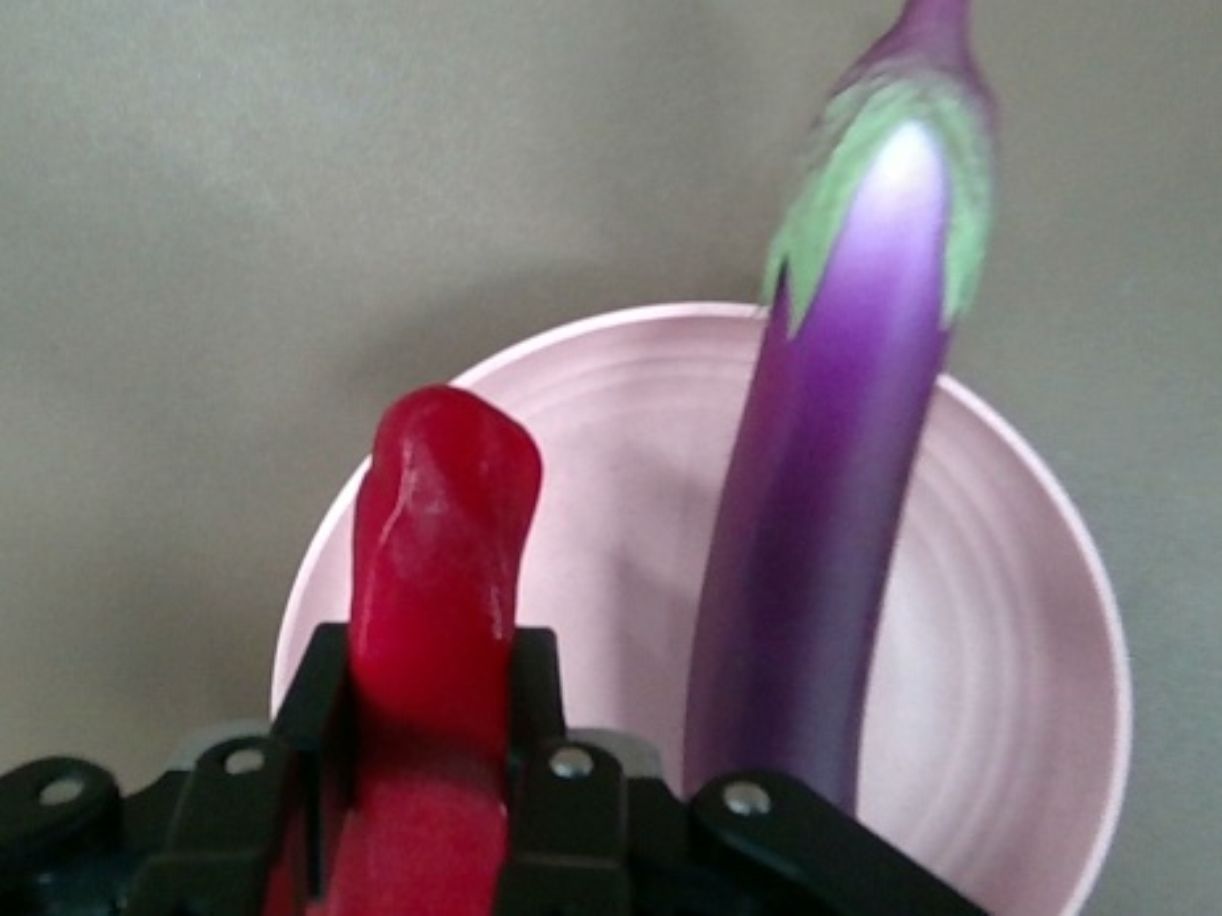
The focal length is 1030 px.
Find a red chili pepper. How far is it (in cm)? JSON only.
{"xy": [447, 526], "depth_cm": 13.4}
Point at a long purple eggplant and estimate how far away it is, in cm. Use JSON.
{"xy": [837, 460], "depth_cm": 19.0}
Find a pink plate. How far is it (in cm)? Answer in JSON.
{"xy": [1017, 674], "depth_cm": 24.2}
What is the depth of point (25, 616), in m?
0.264
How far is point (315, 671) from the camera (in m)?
0.145
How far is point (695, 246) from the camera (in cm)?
25.2
